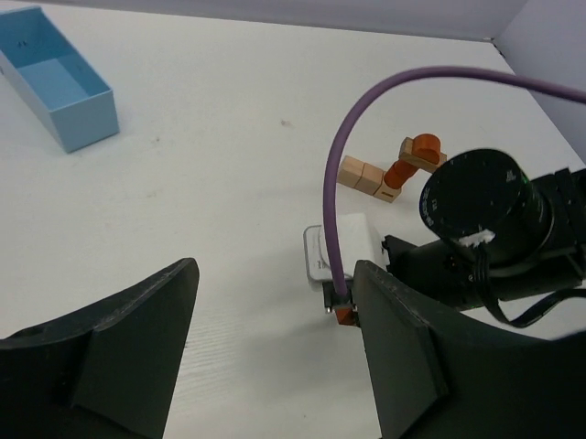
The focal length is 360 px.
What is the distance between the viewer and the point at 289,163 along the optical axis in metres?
0.519

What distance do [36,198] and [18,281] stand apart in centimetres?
10.0

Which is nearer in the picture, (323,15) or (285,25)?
(285,25)

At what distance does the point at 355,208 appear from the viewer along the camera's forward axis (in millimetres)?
509

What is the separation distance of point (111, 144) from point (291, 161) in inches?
9.54

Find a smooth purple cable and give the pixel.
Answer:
[431,73]

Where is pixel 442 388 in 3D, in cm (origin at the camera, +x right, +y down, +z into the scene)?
(2.8, 3.0, 6.5)

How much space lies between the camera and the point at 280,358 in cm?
38.3

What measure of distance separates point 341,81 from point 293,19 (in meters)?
0.215

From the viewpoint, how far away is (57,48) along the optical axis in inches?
18.67

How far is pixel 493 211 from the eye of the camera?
176 mm

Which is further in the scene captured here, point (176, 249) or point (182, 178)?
point (182, 178)

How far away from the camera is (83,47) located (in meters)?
0.531

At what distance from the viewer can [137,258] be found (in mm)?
398

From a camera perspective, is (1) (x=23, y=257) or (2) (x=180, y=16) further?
(2) (x=180, y=16)

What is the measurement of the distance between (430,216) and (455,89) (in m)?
0.649

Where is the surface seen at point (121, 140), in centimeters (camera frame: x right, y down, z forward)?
(-22.1, -11.2, 46.7)

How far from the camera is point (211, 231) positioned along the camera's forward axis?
1.429 feet

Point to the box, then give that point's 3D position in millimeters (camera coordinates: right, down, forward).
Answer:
(88, 119), at (-240, -127, 423)
